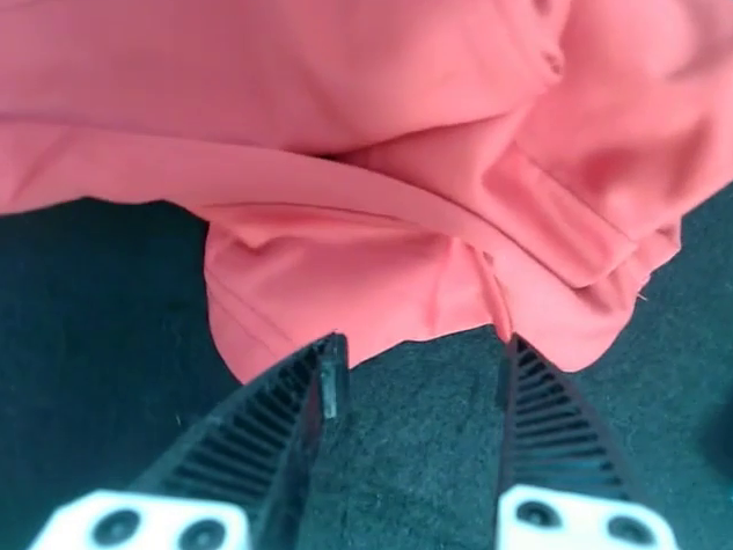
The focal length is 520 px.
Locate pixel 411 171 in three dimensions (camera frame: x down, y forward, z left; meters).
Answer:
(-0.036, 0.182, -0.016)

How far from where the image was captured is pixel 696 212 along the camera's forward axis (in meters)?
0.20

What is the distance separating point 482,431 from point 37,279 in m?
0.17

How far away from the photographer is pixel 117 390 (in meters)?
0.19

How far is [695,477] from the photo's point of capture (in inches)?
8.18

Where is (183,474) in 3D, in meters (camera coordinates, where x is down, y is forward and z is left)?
(0.032, 0.085, 0.029)

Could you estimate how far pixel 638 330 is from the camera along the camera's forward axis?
20.1 centimetres

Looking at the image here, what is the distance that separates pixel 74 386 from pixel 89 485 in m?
0.04

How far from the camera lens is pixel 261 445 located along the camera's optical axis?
0.09m

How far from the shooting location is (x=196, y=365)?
19.3 centimetres

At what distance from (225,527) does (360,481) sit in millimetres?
132

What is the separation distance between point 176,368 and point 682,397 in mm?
191

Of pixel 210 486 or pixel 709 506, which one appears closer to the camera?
pixel 210 486

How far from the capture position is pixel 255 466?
89 millimetres

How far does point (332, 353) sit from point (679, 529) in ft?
0.58

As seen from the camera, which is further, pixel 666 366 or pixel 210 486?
pixel 666 366

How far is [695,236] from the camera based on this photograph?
200 mm

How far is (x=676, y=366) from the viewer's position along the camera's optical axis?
203mm

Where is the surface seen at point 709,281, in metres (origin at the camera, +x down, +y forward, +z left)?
(0.003, 0.201, -0.130)

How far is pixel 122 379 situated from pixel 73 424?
0.079 feet

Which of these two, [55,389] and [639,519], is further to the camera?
[55,389]
